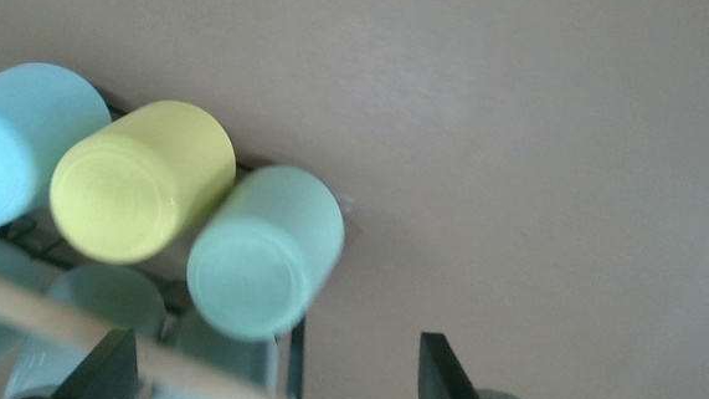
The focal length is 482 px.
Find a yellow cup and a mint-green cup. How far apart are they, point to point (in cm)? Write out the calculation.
Yellow cup: pixel (137, 179), depth ≈ 20.5 cm
Mint-green cup: pixel (270, 247), depth ≈ 21.7 cm
Offset in the image plane ≈ 6.4 cm
Depth offset = 21.7 - 20.5 = 1.2 cm
Straight-line distance = sqrt(offset in the image plane^2 + depth offset^2) = sqrt(6.4^2 + 1.2^2) = 6.5 cm
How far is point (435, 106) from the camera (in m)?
0.36
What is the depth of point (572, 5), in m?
0.35
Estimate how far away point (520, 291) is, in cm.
38.5
